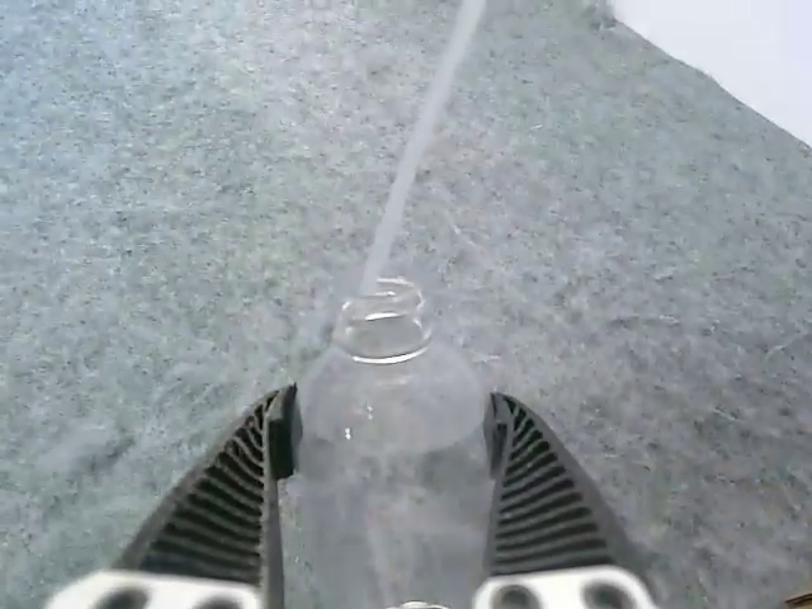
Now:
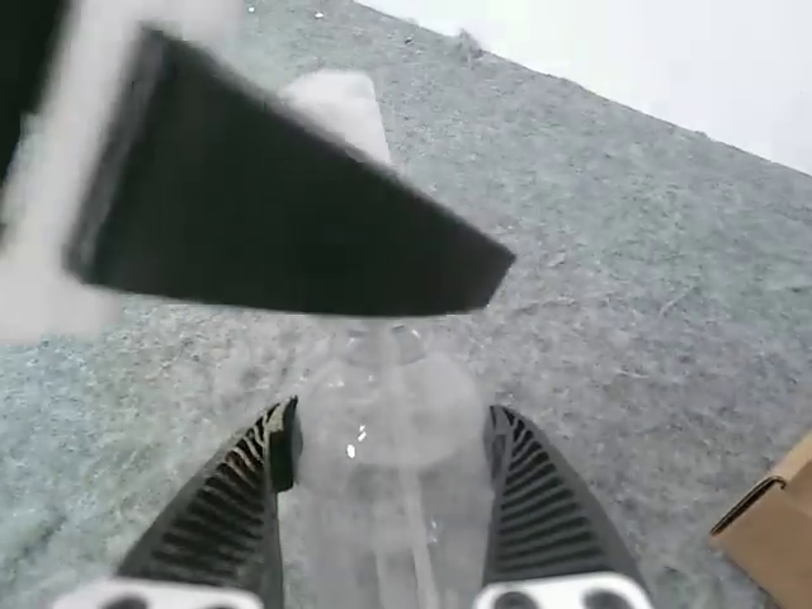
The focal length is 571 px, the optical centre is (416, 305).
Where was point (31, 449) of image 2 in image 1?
[105, 362]
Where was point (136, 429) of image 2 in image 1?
[212, 364]
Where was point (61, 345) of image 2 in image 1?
[145, 258]
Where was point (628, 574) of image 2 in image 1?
on the gripper
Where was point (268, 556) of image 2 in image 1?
on the gripper
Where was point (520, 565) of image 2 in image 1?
on the gripper
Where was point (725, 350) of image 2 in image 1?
out of view
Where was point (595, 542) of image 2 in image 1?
on the gripper
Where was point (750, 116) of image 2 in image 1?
out of view
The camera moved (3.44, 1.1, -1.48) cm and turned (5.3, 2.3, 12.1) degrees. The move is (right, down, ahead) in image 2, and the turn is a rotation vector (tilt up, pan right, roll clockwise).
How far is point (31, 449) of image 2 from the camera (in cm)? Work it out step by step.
Match in image 1: (105, 362)
Lens distortion: small
Without the rotation = (105, 362) rotated by (-5.3, -2.3, -12.1) degrees = (94, 487)
Shift in x = 94 − 31 = 63 px
Pixels from centre = 94 − 416 = -322 px
Depth = (focal length × move right − pixels from centre × move ahead) ÷ shift = (571 × 3.44 − (-322) × (-1.48)) ÷ 63 = (1964.24 − 476.56) ÷ 63 = 1487.68 ÷ 63 = 23.6 cm
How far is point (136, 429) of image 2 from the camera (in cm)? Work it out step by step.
Match in image 1: (212, 364)
Lens distortion: small
Without the rotation = (212, 364) rotated by (-5.3, -2.3, -12.1) degrees = (205, 465)
Shift in x = 205 − 136 = 69 px
Pixels from centre = 205 − 416 = -211 px
Depth = (focal length × move right − pixels from centre × move ahead) ÷ shift = (571 × 3.44 − (-211) × (-1.48)) ÷ 69 = (1964.24 − 312.28) ÷ 69 = 1651.96 ÷ 69 = 23.9 cm
